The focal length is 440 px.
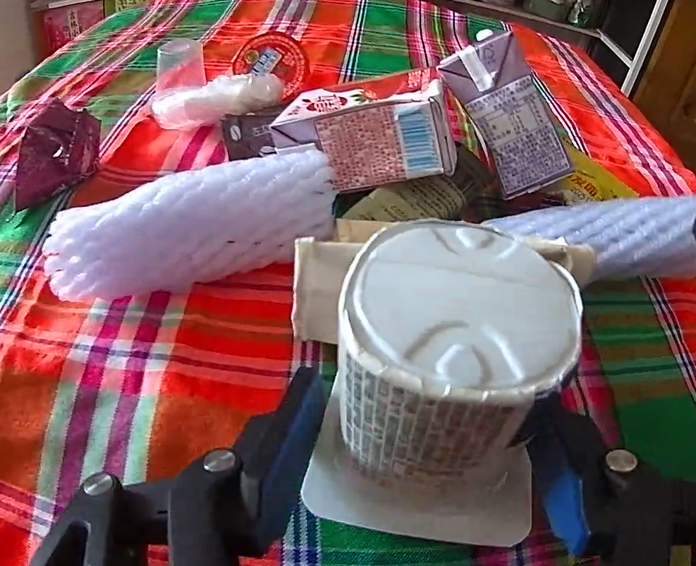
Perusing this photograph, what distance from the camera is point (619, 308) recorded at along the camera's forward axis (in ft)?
0.55

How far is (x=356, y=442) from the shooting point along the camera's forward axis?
9.5 centimetres

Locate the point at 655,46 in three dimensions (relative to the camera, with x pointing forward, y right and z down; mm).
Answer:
(868, 850, -678)

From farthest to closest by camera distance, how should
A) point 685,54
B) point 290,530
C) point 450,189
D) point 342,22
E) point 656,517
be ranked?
point 685,54 > point 342,22 > point 450,189 > point 290,530 > point 656,517

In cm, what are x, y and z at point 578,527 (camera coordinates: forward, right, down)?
(6.0, 3.9, 4.5)

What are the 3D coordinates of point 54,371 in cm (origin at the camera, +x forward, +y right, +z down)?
(12.9, -10.8, 3.2)

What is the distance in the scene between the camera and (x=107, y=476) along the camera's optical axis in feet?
0.24

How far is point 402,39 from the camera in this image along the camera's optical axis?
0.35m

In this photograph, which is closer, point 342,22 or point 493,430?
point 493,430

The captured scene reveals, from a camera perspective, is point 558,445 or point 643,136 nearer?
point 558,445

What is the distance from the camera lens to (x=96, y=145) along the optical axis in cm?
19.4

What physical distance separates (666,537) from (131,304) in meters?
0.17

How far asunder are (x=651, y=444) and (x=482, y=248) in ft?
0.37

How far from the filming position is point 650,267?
0.480 feet

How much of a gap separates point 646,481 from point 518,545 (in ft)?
0.19

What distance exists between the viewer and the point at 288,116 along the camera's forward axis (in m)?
0.17

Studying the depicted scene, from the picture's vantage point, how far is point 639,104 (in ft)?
3.26

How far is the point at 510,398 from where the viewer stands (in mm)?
64

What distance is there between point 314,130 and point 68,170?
0.12 m

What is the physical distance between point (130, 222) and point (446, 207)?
12.6cm

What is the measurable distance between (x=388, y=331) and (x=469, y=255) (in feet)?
0.08

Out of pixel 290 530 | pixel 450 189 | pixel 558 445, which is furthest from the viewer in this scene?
pixel 450 189

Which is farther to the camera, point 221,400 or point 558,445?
point 221,400
